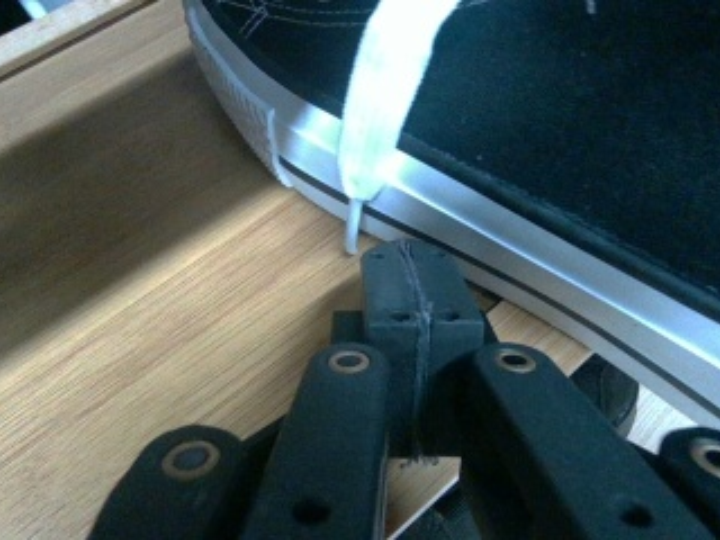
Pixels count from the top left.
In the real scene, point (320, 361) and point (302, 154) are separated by 6.7cm, point to point.
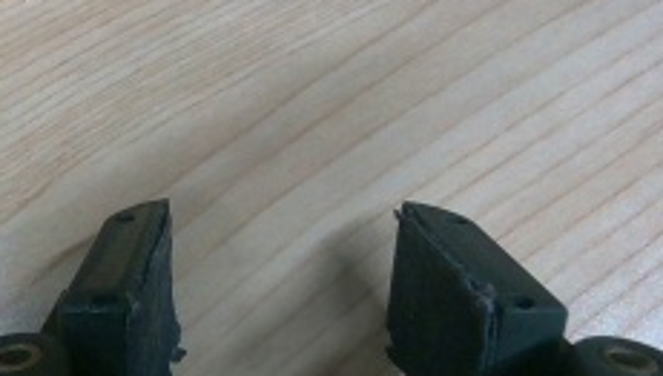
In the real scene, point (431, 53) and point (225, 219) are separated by 5.7cm, point to point.
